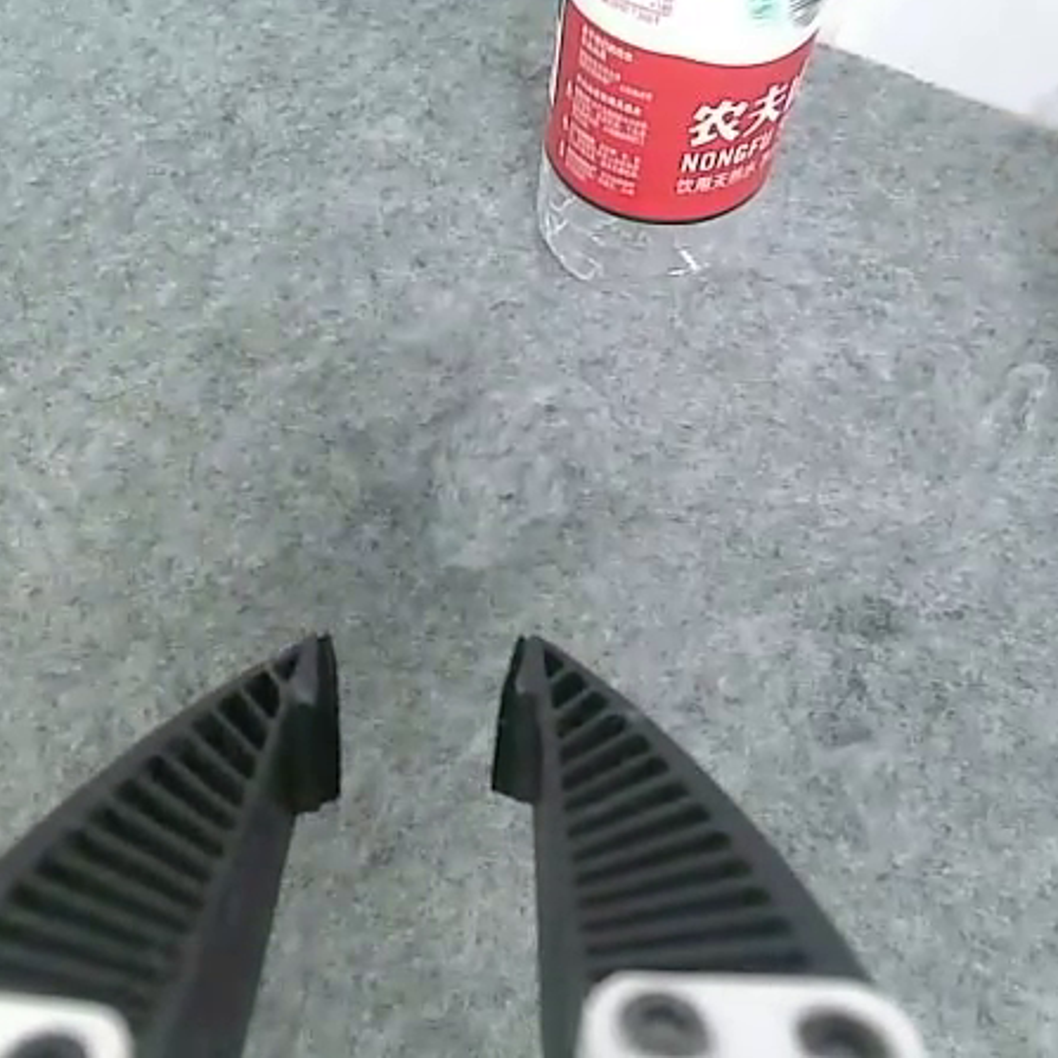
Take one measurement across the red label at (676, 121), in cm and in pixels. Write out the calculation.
Actual size ~ 5.6 cm
Endpoints: (554, 102), (779, 137)
Size in pixels = sqrt((779 - 554)**2 + (137 - 102)**2) = 228 px
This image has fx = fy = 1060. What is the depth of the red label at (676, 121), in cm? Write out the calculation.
Depth = focal length * actual size / size in pixels = 1060 * 5.6 / 228 = 26.0 cm
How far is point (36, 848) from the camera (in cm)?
9.0
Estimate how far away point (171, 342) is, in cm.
30.9
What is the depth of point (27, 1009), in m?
0.074
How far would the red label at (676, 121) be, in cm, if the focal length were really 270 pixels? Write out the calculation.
Depth = focal length * actual size / size in pixels = 270 * 5.6 / 228 = 6.6 cm
